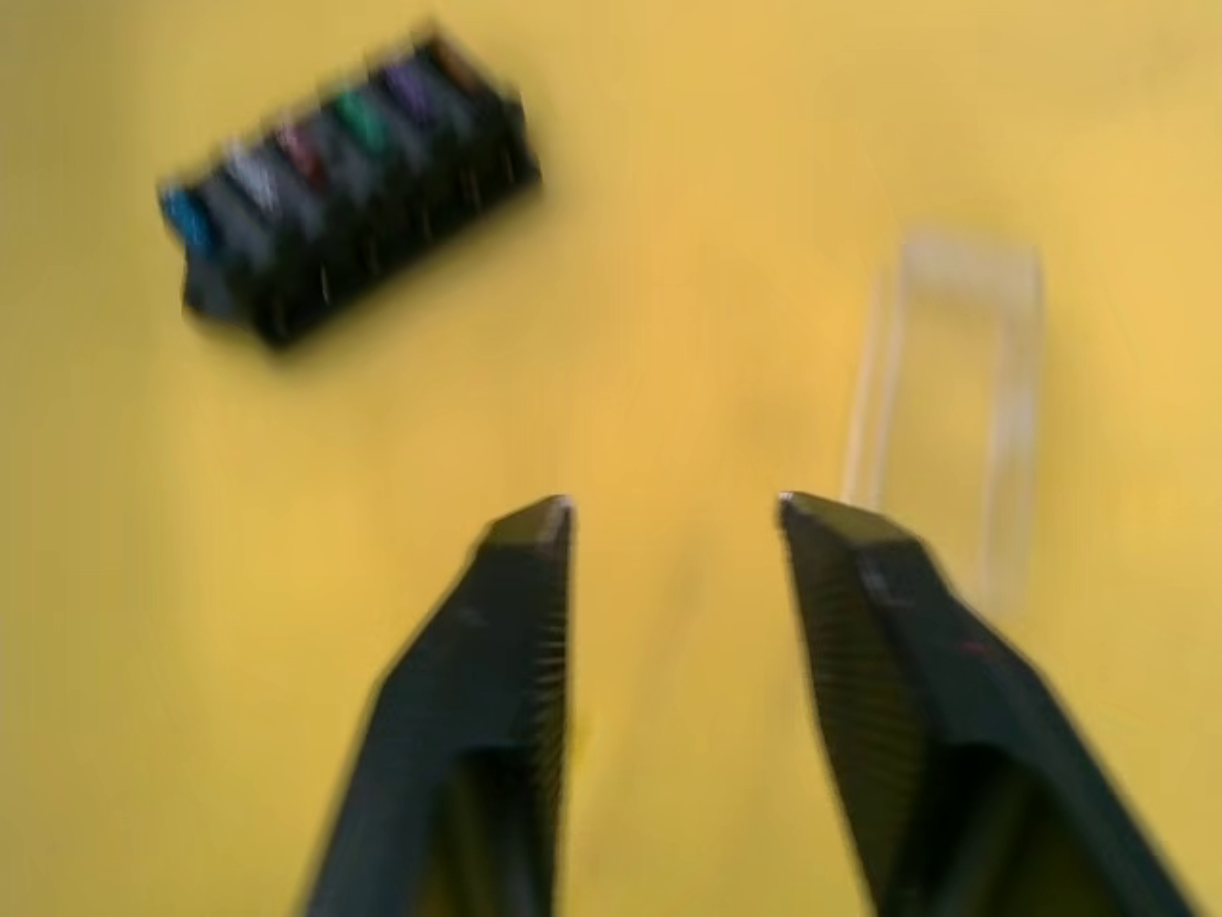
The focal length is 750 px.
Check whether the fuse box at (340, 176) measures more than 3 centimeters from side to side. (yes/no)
Yes.
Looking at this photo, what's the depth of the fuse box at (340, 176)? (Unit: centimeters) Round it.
19 centimeters.
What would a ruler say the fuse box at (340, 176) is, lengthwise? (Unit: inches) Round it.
4 inches.
